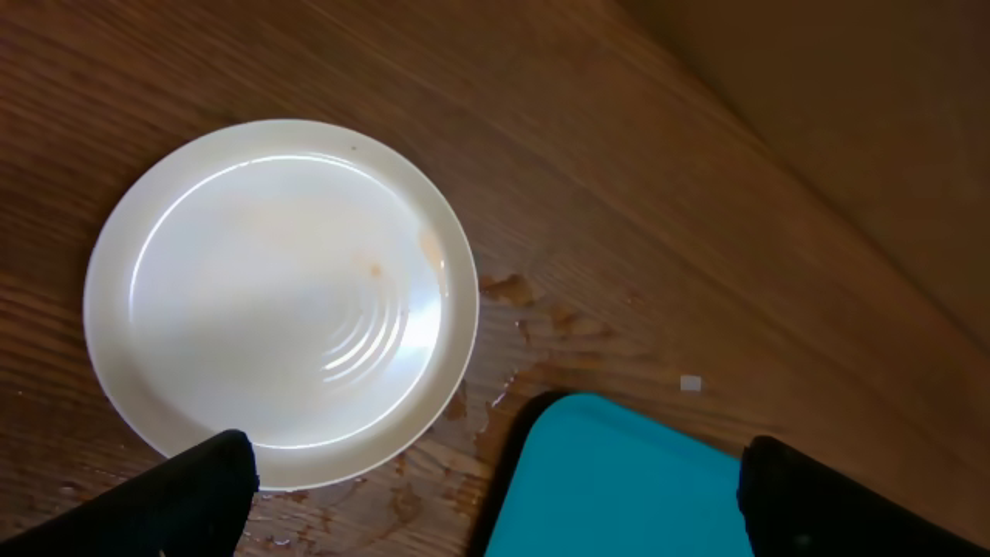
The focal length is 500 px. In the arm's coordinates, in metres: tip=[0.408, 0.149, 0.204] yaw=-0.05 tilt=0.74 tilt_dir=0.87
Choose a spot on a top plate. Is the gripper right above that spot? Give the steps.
Top plate: at (279, 302)
Spot straight below the gripper: (313, 374)
Gap right in the picture ≈ -0.020 m
Gap up in the picture ≈ 0.038 m
Picture right, in the arm's axes = (cos(yaw), sin(yaw)) = (cos(-0.05), sin(-0.05)) = (0.999, -0.050)
Picture up, in the arm's axes = (-sin(yaw), cos(yaw)) = (0.050, 0.999)
Move = gap right × picture right + gap up × picture up = -0.020 × (0.999, -0.050) + 0.038 × (0.050, 0.999) = (-0.018, 0.039) m
Goal = tip + move = (0.408, 0.149) + (-0.018, 0.039) = (0.390, 0.188) m
Distance to move = √((-0.018)² + 0.039²) = 0.043 m
Lined up (within 0.02 m)? 0.043 ≥ 0.02, so no
